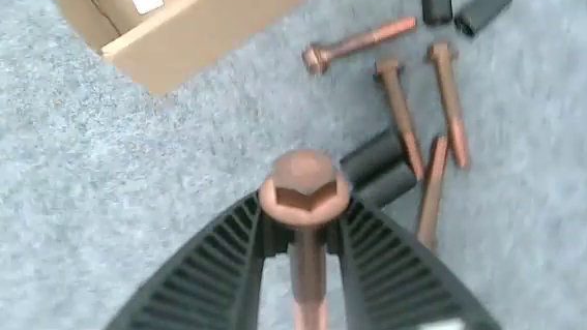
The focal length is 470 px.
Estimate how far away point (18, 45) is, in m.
0.31
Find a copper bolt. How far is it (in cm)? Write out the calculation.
Location: (318, 54)
Endpoints: (306, 64), (398, 19)
Size in pixels = sqrt((398 - 306)**2 + (64 - 19)**2) = 102 px
Actual size ~ 6.6 cm
Depth = focal length * actual size / size in pixels = 470 * 6.6 / 102 = 30.4 cm
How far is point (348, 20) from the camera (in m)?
0.30
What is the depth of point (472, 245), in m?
0.27
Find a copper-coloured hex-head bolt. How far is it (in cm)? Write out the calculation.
Location: (387, 68)
Endpoints: (385, 58), (409, 162)
Size in pixels = sqrt((409 - 385)**2 + (162 - 58)**2) = 107 px
Actual size ~ 6.4 cm
Depth = focal length * actual size / size in pixels = 470 * 6.4 / 107 = 28.1 cm
